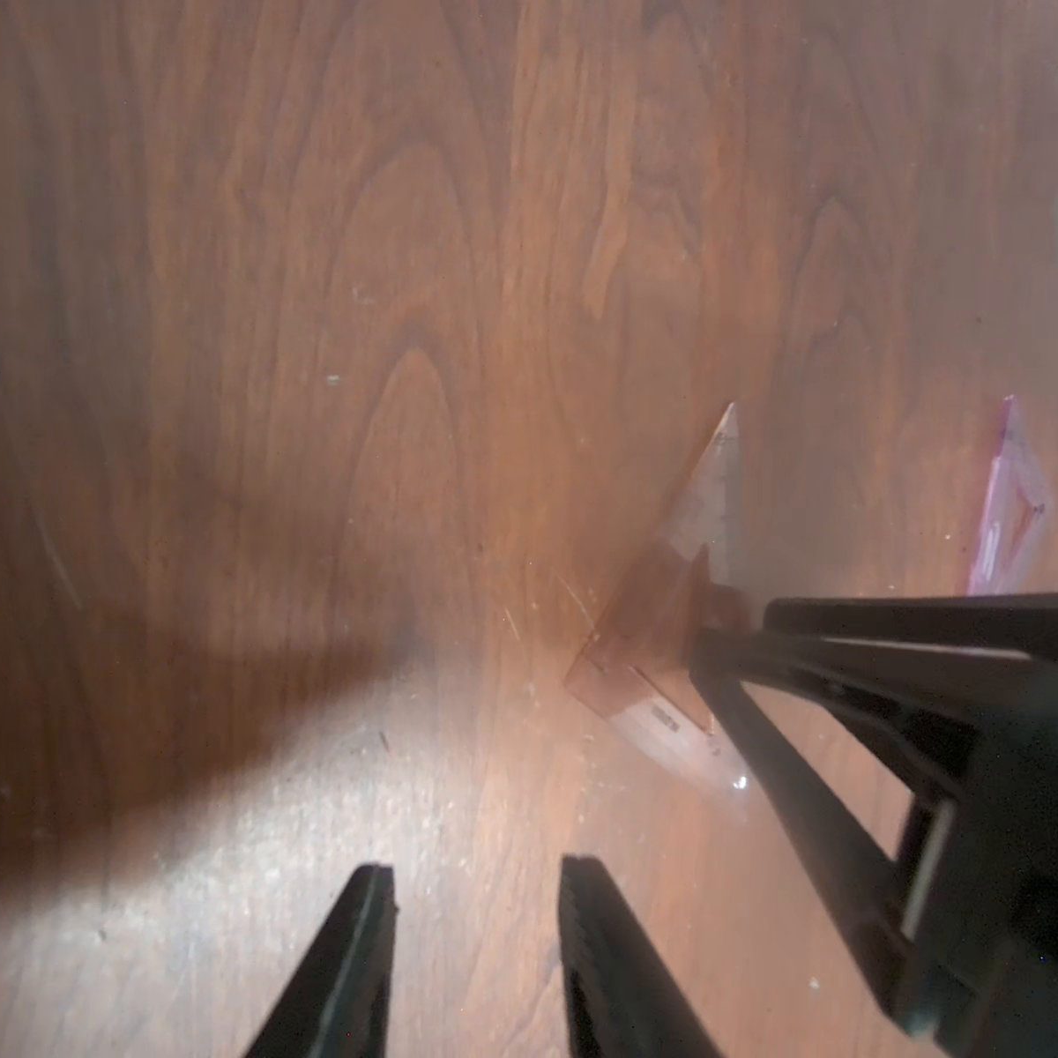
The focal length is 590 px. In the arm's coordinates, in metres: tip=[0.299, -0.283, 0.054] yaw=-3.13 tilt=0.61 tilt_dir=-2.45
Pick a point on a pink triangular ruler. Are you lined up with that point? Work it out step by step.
Pink triangular ruler: at (1013, 513)
Where the gripper would land if it went straight down: (399, 765)
Offset right in the picture ~ 0.267 m
Offset up in the picture ~ 0.043 m
Picture right, in the arm's axes = (cos(yaw), sin(yaw)) = (cos(-3.13), sin(-3.13)) = (-1.000, -0.012)
Picture up, in the arm's axes = (-sin(yaw), cos(yaw)) = (0.012, -1.000)
Move = offset right * picture right + offset up * picture up = 0.267 * (-1.000, -0.012) + 0.043 * (0.012, -1.000) = (-0.266, -0.046) m
Goal = tip + move = (0.299, -0.283) + (-0.266, -0.046) = (0.033, -0.329) m
Length of the move = sqrt((-0.266)**2 + (-0.046)**2) = 0.270 m
Lined up (within 0.02 m)? 0.270 >= 0.02, so no
